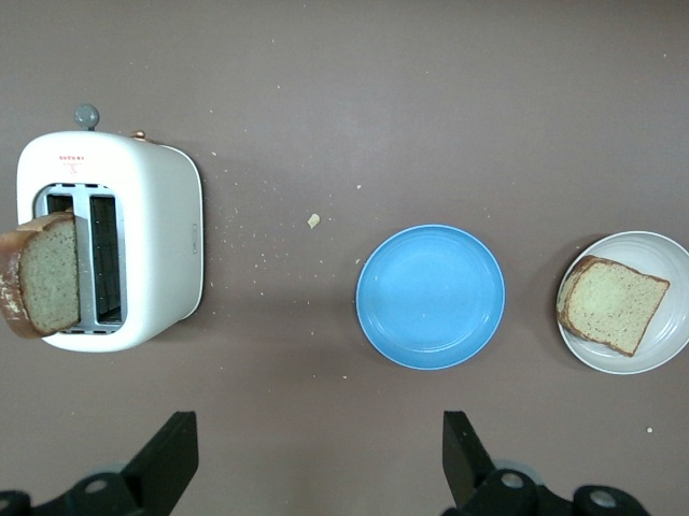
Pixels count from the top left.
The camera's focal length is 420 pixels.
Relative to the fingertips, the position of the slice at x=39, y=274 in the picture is higher.
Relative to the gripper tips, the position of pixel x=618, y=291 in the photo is higher.
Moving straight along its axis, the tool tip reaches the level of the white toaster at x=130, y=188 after 25 cm.
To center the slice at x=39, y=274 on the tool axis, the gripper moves 26 cm to the left and 3 cm up.
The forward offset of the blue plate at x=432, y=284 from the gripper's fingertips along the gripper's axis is 41 cm.
